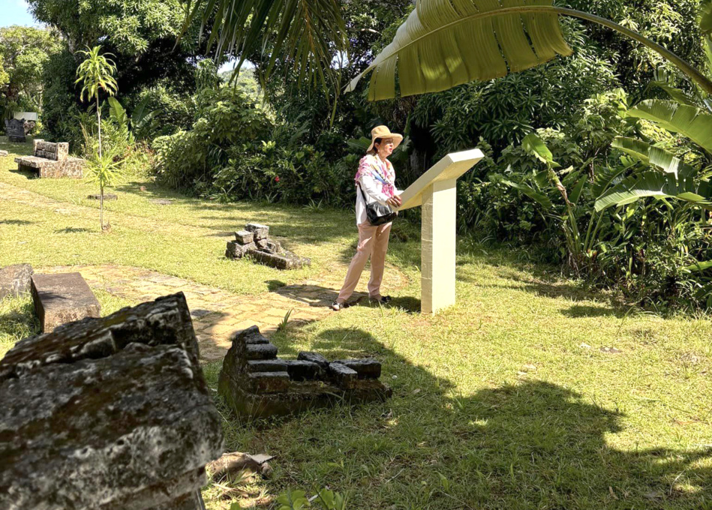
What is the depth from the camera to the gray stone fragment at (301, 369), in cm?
457.4
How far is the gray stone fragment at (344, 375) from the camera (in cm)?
455.5
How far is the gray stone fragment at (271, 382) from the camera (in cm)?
428.1
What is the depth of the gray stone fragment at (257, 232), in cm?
944.5
